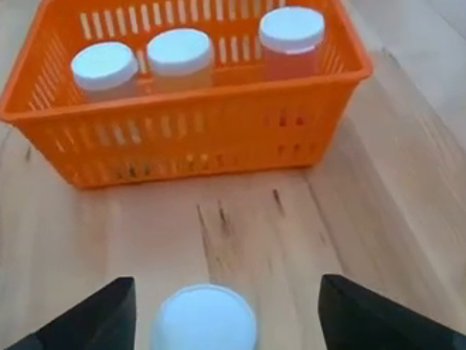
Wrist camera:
To aim at the orange basket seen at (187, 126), where should the TCP go, across and up or down?
(A) 0 in left, 1 in down
(B) 0 in left, 1 in up
B
how far do I still have to push forward to be even with the orange basket
(A) 2 in
(B) 4 in
(C) 7 in
(D) 1 in
B
